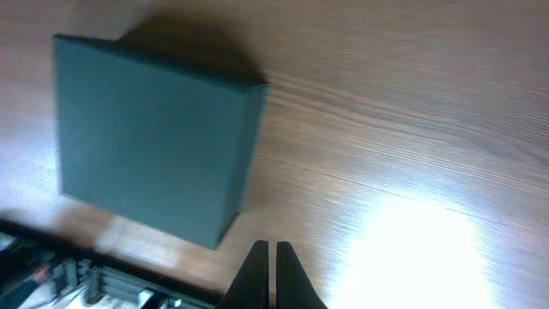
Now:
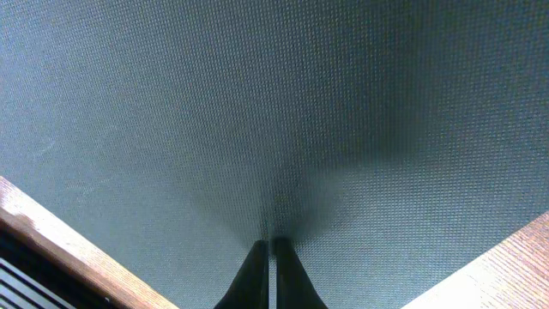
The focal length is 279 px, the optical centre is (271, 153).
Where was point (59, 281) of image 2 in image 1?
[135, 274]
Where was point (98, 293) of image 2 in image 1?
[156, 275]
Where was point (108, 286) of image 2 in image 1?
[159, 268]
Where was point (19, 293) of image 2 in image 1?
[118, 286]
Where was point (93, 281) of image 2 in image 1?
[152, 268]
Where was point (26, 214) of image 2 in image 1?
[108, 242]
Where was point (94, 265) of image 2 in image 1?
[149, 258]
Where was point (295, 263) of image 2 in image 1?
on the gripper
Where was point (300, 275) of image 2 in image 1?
on the gripper
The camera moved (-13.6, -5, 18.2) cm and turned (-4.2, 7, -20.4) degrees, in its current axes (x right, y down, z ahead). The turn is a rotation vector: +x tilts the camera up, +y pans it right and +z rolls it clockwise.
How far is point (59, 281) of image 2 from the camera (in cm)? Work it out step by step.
Match in image 1: (135, 274)
Lens distortion: small
Without the rotation = (135, 274) rotated by (4.2, -7, 20.4) degrees = (61, 196)
Shift in y = 196 - 281 = -85 px
Pixels from centre = 196 - 153 = 43 px
Depth = (focal length * move down - pixels from centre * move ahead) / shift = (279 * (-5) - 43 * 18.2) / (-85) = (-1395 - 782.6) / (-85) = -2177.6 / (-85) = 25.6 cm
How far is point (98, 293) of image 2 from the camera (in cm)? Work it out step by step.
Match in image 1: (156, 275)
Lens distortion: small
Without the rotation = (156, 275) rotated by (4.2, -7, 20.4) degrees = (83, 204)
Shift in y = 204 - 293 = -89 px
Pixels from centre = 204 - 153 = 51 px
Depth = (focal length * move down - pixels from centre * move ahead) / shift = (279 * (-5) - 51 * 18.2) / (-89) = (-1395 - 928.2) / (-89) = -2323.2 / (-89) = 26.1 cm
